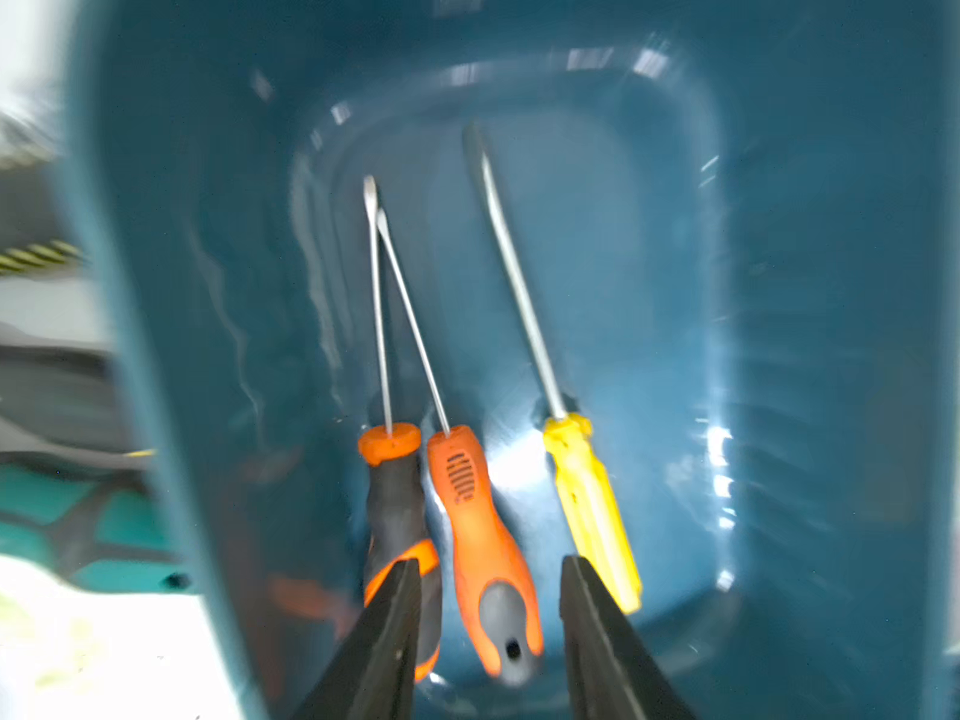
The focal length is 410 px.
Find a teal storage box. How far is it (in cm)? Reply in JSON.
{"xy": [729, 149], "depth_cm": 13.1}
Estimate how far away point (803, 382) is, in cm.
13.6
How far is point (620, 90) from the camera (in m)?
0.12
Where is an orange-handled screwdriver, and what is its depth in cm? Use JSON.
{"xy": [387, 445], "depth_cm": 13.5}
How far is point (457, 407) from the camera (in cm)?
14.2
